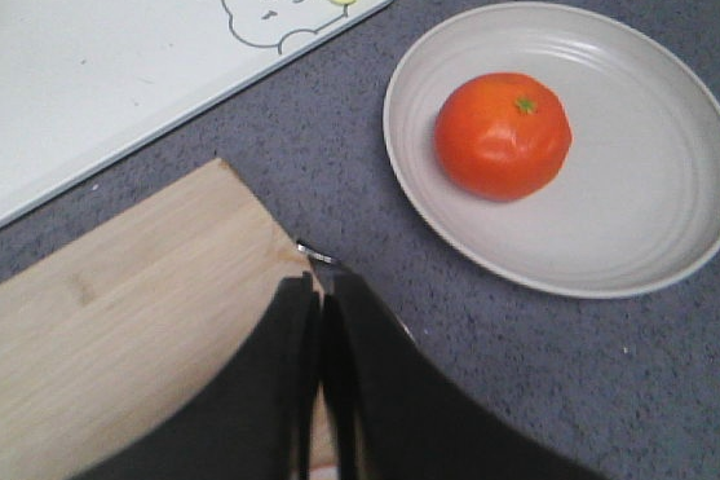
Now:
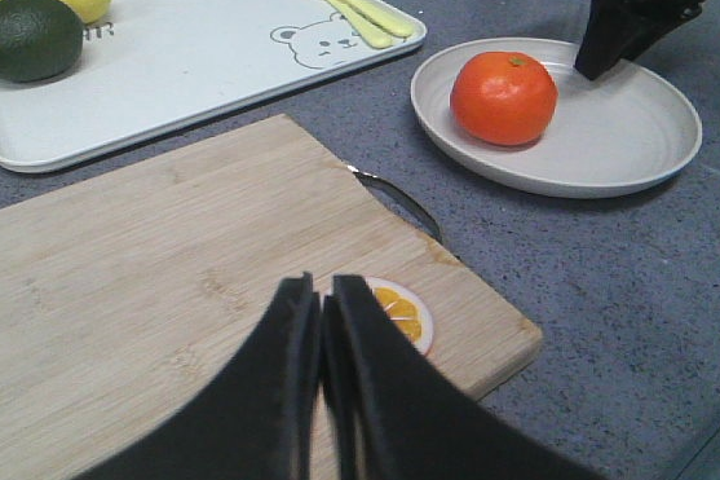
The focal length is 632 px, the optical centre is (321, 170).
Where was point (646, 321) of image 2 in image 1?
[648, 473]
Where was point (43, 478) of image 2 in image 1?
out of view
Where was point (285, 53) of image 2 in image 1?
[216, 17]
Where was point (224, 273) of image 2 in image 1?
hidden
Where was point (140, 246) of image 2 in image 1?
[47, 427]
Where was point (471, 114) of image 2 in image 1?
[459, 164]
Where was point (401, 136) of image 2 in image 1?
[370, 171]
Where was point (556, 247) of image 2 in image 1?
[553, 361]
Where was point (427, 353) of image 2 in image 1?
out of view
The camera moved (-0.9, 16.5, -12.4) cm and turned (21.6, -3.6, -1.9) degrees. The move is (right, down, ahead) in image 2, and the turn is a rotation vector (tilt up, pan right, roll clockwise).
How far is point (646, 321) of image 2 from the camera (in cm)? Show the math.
Same point in image 1: (648, 473)
Lens distortion: small
Without the rotation = (648, 473) rotated by (-21.6, 3.6, 1.9) degrees = (806, 897)
Parallax in y = 897 − 321 = 576 px
Pixels from centre = 897 − 170 = 727 px
Depth = (focal length × move down − pixels from centre × move ahead) ÷ parallax = (632 × 16.5 − 727 × (-12.4)) ÷ 576 = (10428 − (-9014.8)) ÷ 576 = 19442.8 ÷ 576 = 33.8 cm
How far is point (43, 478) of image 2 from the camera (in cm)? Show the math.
Same point in image 1: out of view, so can't triangulate
Depth ≈ 24.9 cm
